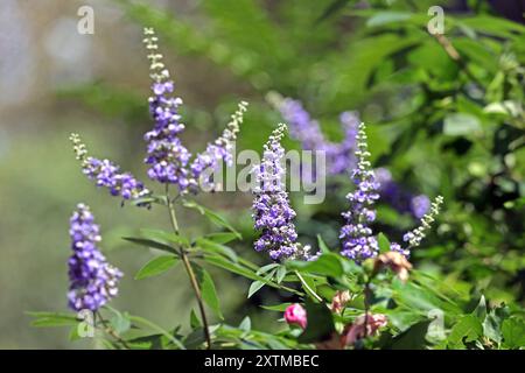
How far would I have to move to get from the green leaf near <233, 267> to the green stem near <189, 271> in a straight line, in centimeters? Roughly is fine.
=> That's roughly 6 cm.
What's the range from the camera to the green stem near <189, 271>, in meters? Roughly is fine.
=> Around 1.58 m.
